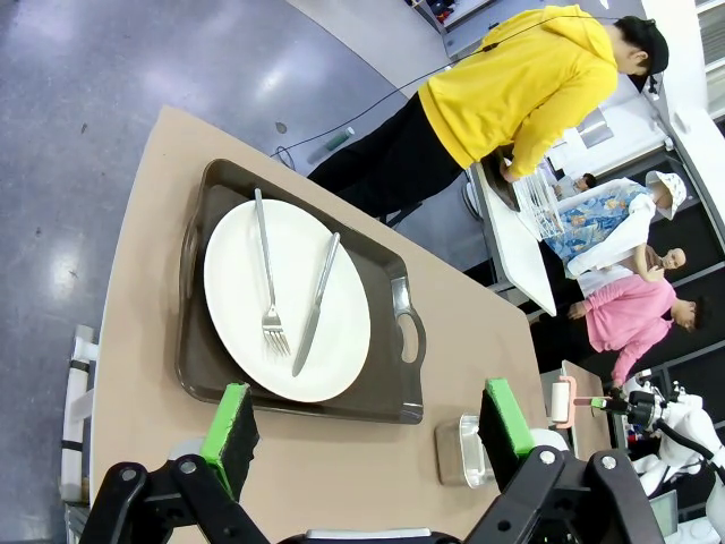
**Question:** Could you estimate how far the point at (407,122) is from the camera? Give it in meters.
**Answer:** 1.129

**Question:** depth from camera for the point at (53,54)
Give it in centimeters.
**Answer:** 102.4

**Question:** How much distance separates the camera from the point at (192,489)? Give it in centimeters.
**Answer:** 8.7

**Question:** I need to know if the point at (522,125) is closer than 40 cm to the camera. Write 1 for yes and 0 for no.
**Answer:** 0

